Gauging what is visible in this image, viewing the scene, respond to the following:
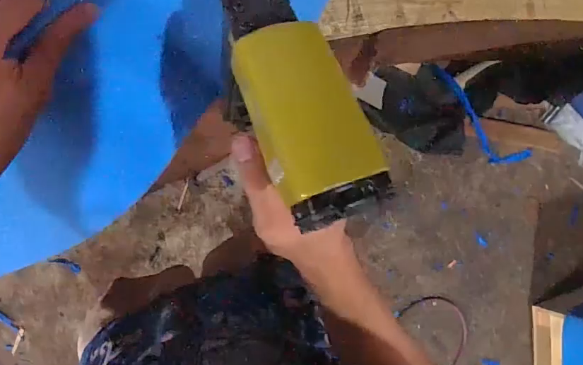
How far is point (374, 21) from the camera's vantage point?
43.0cm

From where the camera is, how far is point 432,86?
131.5 centimetres

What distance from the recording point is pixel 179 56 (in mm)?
321

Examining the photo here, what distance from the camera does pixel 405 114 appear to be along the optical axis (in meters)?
1.33

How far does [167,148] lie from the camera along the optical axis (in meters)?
0.36

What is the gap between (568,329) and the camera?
1.20 metres

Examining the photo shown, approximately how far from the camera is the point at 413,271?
1.34 meters

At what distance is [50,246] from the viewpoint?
334 mm

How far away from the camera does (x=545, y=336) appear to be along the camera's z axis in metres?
1.34
